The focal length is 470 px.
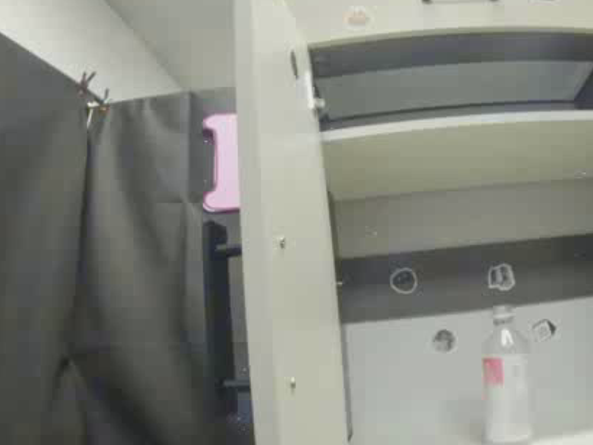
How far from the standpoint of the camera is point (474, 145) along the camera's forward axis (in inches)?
23.62

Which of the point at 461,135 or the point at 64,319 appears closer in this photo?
the point at 461,135

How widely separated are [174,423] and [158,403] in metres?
0.061

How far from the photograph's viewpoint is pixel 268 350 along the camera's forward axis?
23.7 cm

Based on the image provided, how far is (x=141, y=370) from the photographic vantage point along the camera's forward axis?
2.979 ft

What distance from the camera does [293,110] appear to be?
16.14 inches

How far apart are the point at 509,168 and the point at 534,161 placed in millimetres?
46

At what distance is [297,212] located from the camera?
1.152ft

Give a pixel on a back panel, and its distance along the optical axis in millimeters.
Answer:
[419, 374], 706 millimeters

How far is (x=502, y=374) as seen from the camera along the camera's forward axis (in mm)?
492

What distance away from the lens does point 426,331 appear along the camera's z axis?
0.725 meters

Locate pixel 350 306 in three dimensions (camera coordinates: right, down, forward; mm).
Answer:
(91, 159, 761)

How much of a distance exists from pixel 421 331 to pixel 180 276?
20.64 inches

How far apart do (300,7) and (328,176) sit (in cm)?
29.3

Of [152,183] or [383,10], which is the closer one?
[383,10]

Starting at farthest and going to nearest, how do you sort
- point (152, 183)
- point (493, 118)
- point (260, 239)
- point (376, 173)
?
point (152, 183) → point (376, 173) → point (493, 118) → point (260, 239)

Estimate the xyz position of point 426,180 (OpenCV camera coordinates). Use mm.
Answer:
(211, -81, 731)

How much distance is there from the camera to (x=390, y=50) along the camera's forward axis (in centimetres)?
60.9
